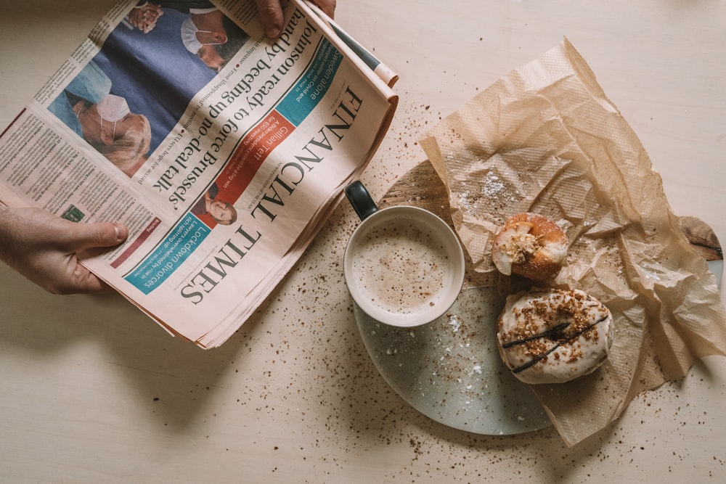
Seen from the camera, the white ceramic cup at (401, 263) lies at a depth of 46 cm.
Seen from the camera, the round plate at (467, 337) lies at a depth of 47 cm.
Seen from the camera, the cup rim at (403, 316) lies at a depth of 45 cm.
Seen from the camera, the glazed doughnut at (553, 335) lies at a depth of 45 cm.
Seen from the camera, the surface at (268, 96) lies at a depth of 49 cm.
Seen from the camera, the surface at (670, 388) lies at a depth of 48 cm.
